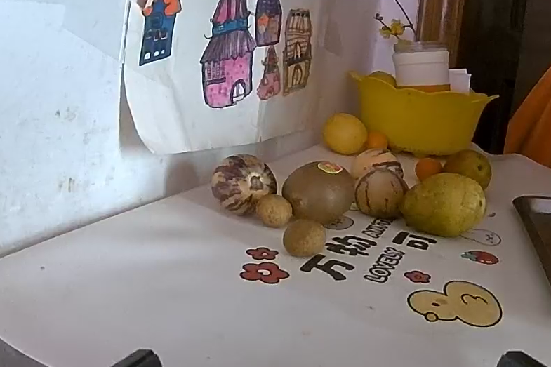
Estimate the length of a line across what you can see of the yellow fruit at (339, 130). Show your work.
Actual size ≈ 5.8 cm
Endpoints: (325, 124), (364, 143)
Apparent size = sqrt((364 - 325)^2 + (143 - 124)^2) = 43 px
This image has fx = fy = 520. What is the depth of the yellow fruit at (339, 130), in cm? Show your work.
Depth = focal length * actual size / apparent size = 520 * 5.8 / 43 = 70.1 cm
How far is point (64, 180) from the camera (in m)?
0.332
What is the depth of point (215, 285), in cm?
31.1
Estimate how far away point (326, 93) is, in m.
0.711
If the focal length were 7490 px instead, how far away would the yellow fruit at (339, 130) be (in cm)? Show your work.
Depth = focal length * actual size / apparent size = 7490 * 5.8 / 43 = 1010.3 cm
